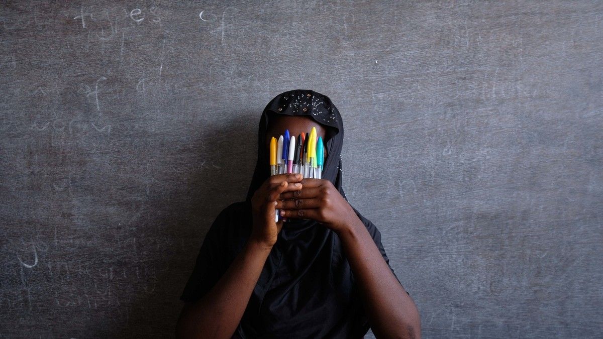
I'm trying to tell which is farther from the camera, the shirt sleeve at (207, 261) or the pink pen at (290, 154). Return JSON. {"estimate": "shirt sleeve"}
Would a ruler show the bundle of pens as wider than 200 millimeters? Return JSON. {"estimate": false}
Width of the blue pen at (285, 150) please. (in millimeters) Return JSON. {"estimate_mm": 10}
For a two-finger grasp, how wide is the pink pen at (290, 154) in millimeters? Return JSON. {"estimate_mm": 11}
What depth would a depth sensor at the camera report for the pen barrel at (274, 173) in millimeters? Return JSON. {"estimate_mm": 870}
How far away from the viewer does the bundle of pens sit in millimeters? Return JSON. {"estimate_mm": 861}
